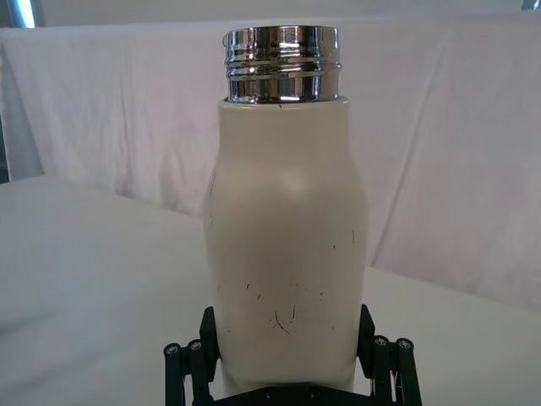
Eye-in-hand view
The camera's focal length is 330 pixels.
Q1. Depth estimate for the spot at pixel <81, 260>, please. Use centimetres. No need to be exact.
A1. The camera is 42 cm from the spot at pixel <81, 260>.

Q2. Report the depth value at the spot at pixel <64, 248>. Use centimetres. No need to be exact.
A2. That's 45 cm.

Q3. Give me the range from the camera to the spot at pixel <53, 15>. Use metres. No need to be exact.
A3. 1.03 m or so.

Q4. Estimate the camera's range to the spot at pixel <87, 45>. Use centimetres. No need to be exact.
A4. The spot at pixel <87, 45> sits about 65 cm away.

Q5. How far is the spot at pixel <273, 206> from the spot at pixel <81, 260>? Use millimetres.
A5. They're about 402 mm apart.

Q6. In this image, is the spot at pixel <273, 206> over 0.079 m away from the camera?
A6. yes

